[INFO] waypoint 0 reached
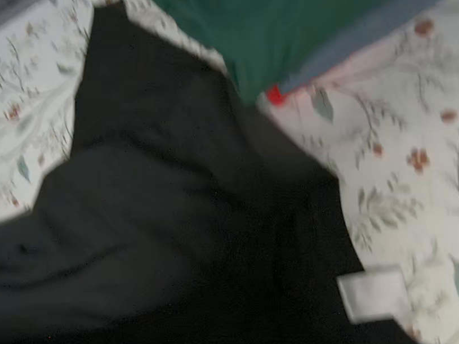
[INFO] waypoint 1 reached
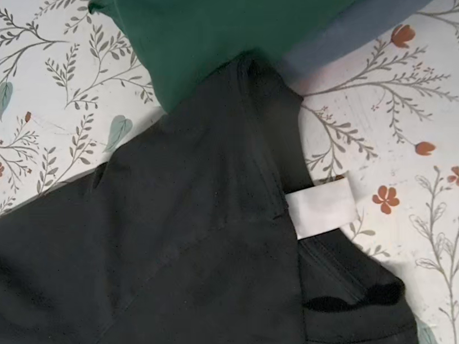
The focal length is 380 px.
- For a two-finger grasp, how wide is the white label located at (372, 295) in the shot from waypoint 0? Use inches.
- 1.9 inches.
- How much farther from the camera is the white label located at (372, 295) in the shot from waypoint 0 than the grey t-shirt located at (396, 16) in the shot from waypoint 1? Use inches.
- 2.3 inches.
